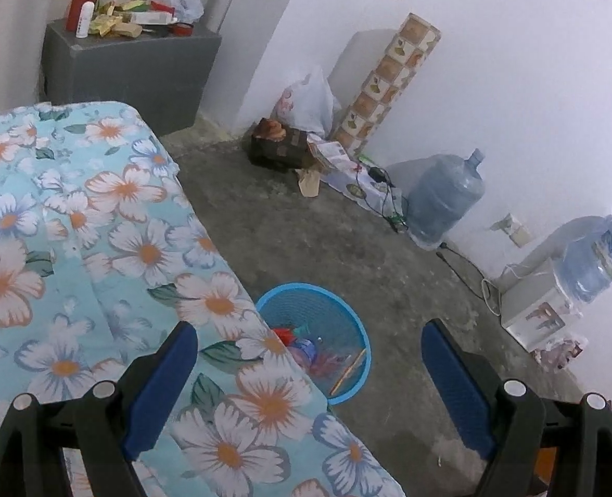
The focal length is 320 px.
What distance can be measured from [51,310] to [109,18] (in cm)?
90.9

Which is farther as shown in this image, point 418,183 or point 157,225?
point 418,183

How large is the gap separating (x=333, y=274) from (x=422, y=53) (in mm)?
959

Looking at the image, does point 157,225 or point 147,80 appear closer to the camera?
point 157,225

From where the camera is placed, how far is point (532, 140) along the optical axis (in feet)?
3.674

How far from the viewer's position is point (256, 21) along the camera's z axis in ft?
3.134

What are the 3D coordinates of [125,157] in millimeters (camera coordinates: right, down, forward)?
(-190, -94, 288)

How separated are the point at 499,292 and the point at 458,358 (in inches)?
68.01

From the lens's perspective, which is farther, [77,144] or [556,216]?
[556,216]

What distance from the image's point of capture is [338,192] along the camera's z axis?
134.0 centimetres

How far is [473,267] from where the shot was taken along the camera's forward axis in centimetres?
150.8

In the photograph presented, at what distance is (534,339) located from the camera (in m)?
1.242

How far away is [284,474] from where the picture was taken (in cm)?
17.7

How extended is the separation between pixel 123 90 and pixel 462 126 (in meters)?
1.364

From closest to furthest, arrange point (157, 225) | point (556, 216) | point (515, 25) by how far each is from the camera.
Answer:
1. point (157, 225)
2. point (515, 25)
3. point (556, 216)

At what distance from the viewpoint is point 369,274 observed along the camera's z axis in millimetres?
1110

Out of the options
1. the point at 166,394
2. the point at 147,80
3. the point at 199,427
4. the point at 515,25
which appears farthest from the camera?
the point at 515,25

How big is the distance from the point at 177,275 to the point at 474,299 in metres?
1.419

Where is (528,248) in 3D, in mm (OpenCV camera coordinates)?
(1117, 7, 1326)

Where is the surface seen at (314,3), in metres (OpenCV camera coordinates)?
(0.029, -0.916, 0.943)

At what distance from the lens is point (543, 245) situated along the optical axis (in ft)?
4.183

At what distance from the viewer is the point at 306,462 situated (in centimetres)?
18.9

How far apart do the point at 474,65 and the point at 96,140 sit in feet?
4.755
